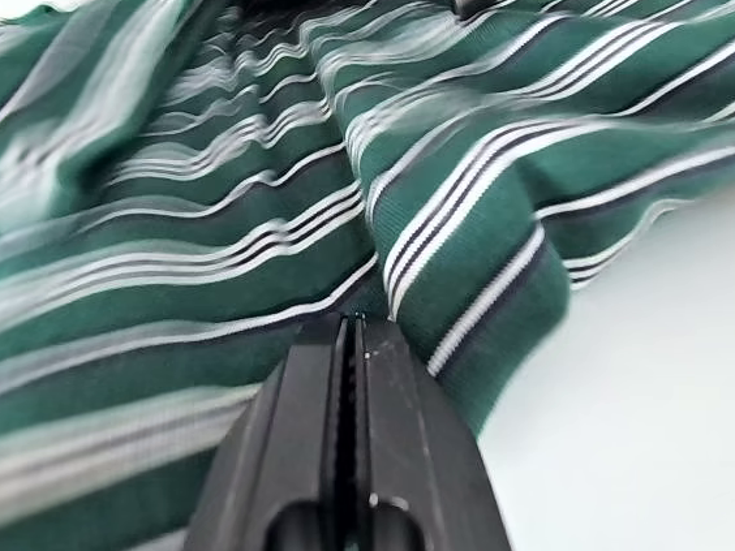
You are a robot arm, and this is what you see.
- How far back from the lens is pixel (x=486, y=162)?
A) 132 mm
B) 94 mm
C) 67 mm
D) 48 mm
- B
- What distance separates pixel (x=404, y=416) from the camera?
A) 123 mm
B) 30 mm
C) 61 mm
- C
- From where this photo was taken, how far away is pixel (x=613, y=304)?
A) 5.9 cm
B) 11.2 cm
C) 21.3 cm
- B
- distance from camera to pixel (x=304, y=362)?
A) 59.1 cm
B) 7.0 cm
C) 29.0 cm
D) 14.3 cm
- B
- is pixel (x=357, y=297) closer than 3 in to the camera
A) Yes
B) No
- B
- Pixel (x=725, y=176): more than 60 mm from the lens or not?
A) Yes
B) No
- A
